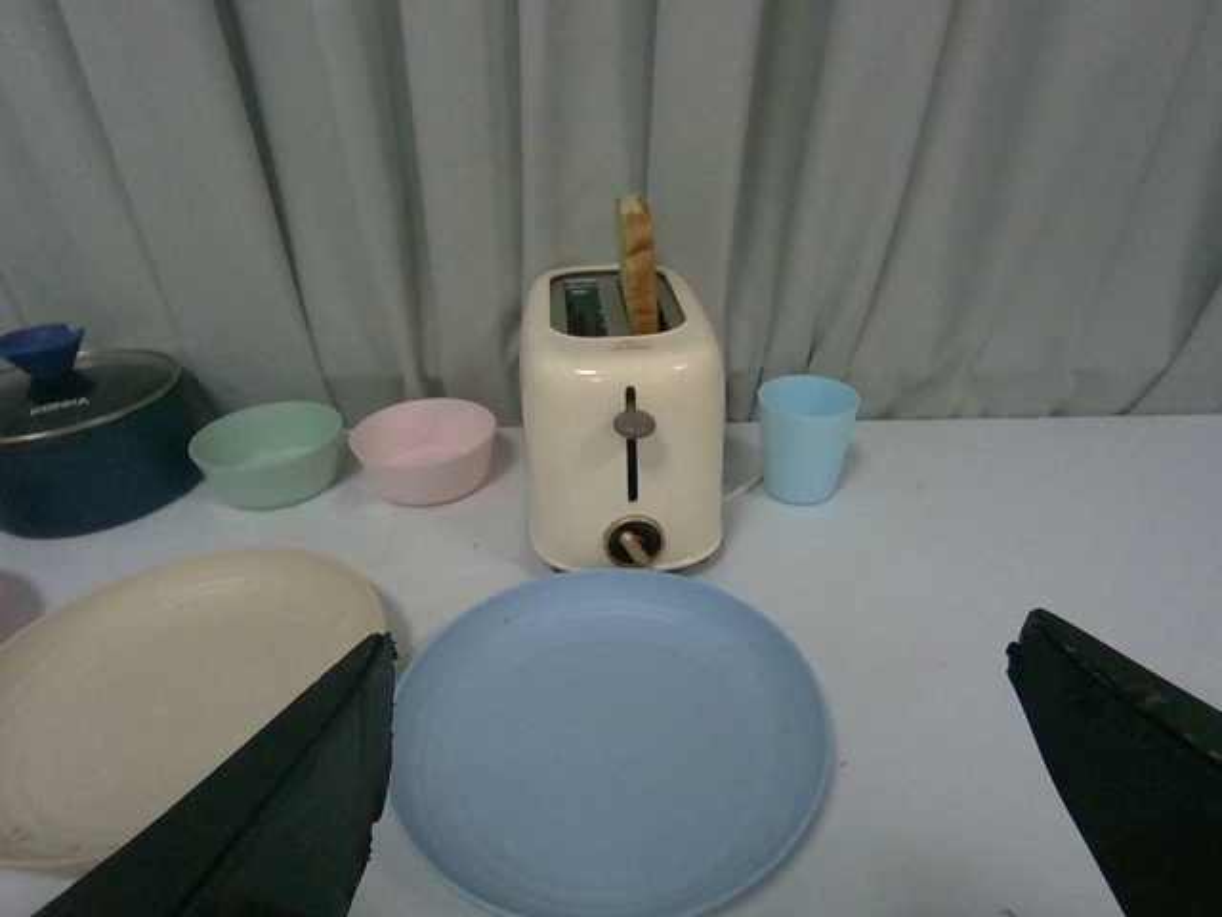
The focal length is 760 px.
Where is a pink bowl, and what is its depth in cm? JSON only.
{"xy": [409, 447], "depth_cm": 68.1}
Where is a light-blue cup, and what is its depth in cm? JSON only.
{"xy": [808, 459], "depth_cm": 59.0}
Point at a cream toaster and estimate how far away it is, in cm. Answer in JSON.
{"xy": [621, 405], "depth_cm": 45.6}
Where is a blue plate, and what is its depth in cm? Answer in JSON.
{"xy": [613, 744], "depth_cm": 40.6}
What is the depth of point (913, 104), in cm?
55.4
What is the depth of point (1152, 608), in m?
0.50
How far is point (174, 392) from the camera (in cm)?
62.5
